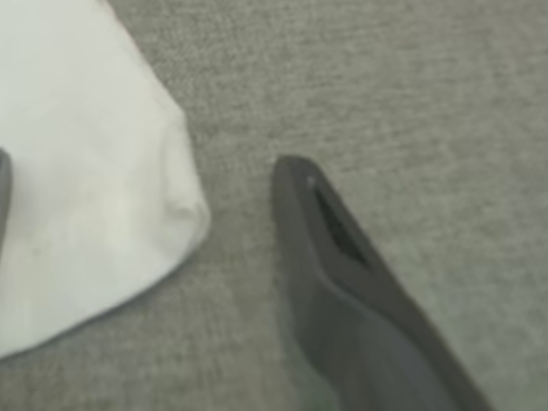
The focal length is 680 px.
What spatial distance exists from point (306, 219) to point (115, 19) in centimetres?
4.7

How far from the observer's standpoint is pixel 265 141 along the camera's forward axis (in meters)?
0.10

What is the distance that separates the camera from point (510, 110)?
0.12 metres

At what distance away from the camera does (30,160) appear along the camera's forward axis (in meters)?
0.09

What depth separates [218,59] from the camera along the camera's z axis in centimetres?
10.8

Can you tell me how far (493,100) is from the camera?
11.5cm

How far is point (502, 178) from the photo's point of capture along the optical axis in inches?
4.31

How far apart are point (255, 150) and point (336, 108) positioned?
16mm

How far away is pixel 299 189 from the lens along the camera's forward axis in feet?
0.31

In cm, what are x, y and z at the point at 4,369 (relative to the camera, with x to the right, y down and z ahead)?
(-3.5, 2.1, 8.3)

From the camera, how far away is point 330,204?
9.4cm

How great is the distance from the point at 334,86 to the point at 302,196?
25 millimetres

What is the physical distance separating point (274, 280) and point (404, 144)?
0.103 feet

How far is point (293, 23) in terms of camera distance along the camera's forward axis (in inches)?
4.50

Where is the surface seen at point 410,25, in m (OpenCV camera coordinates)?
(0.023, -0.032, 0.119)

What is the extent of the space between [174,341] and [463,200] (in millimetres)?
48

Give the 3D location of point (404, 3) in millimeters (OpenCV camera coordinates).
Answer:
(23, -36, 121)
